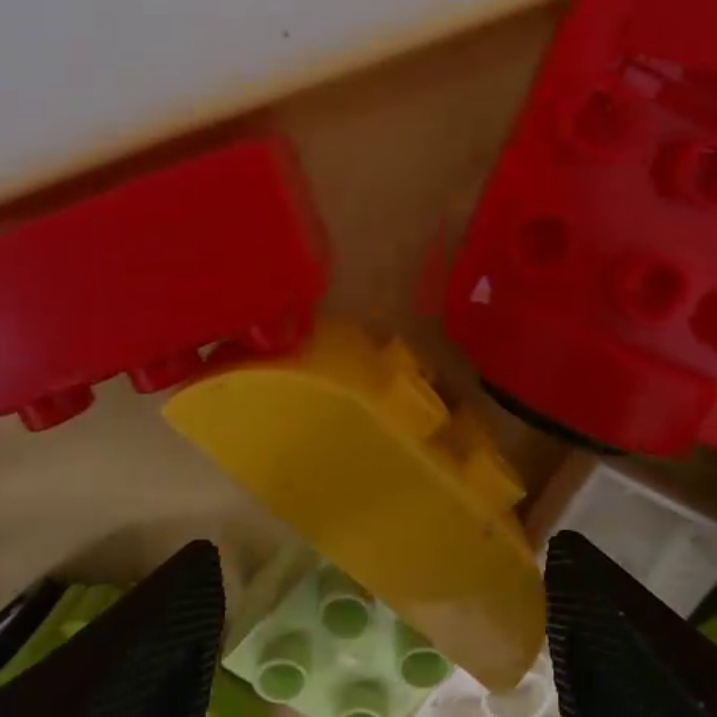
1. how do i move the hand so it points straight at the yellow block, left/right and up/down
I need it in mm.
2 to the left, then 20 up
